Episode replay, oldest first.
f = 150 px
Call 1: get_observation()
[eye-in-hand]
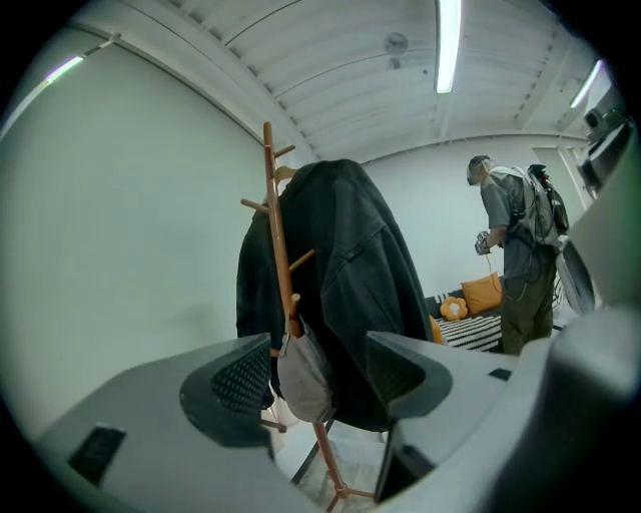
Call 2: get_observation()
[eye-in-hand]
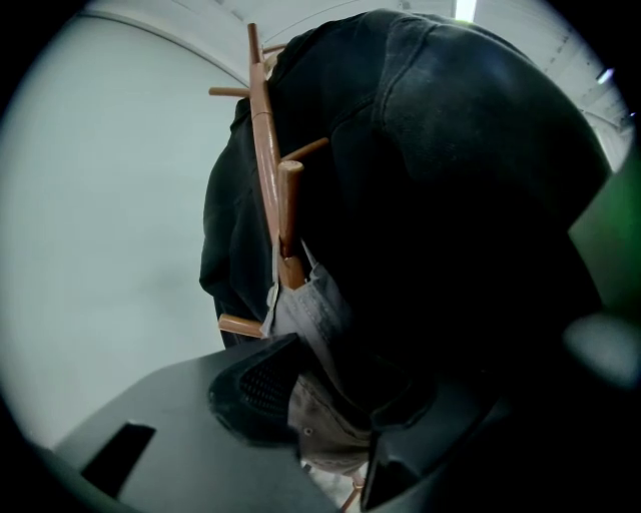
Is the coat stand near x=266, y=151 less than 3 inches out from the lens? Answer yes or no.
No
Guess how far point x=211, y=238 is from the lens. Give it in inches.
9.5 inches
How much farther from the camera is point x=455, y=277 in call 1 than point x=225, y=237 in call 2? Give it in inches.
55.1 inches
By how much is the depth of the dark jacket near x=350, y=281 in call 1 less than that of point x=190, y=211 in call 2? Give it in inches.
10.7 inches
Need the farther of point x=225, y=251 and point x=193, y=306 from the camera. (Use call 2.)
Point x=193, y=306
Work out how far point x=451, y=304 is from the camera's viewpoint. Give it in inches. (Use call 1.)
54.7 inches
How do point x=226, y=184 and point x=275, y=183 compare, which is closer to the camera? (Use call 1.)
Point x=275, y=183
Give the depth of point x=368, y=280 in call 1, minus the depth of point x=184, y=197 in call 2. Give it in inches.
-10.3 inches
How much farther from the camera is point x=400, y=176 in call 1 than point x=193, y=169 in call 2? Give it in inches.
58.5 inches
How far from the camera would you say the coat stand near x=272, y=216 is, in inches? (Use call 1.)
15.3 inches
